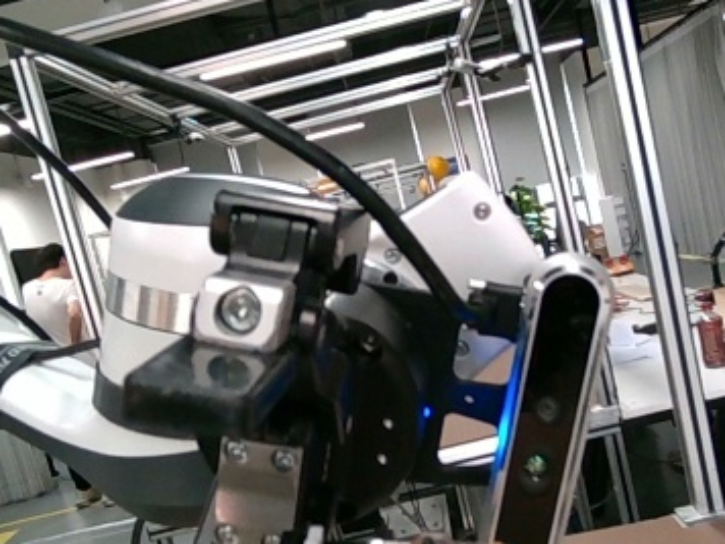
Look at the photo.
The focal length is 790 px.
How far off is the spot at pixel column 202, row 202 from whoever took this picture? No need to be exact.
about 0.30 m

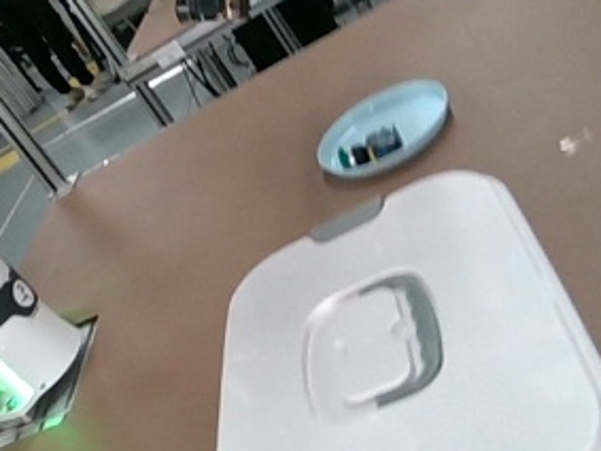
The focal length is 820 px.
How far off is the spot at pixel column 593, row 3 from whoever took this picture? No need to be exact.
about 1.12 m

